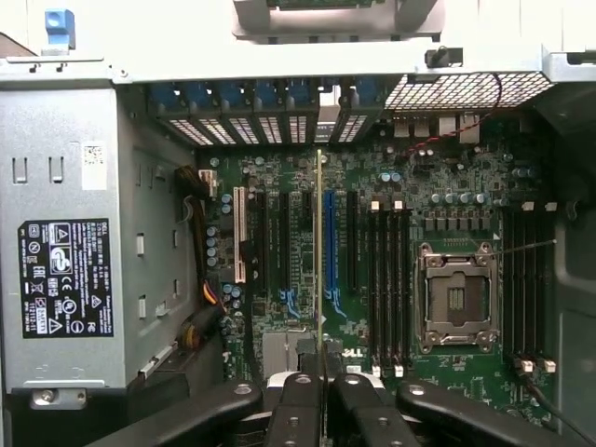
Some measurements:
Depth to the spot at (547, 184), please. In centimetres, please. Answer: 33.4 cm, roughly.
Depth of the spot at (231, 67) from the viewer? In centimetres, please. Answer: I'd say 18.7 cm.
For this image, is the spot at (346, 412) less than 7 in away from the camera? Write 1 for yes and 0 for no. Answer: 1
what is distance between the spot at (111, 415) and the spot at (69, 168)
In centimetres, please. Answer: approx 13.6 cm
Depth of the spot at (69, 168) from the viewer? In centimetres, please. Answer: Maybe 19.4 cm.
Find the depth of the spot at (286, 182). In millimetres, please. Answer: Its depth is about 338 mm.
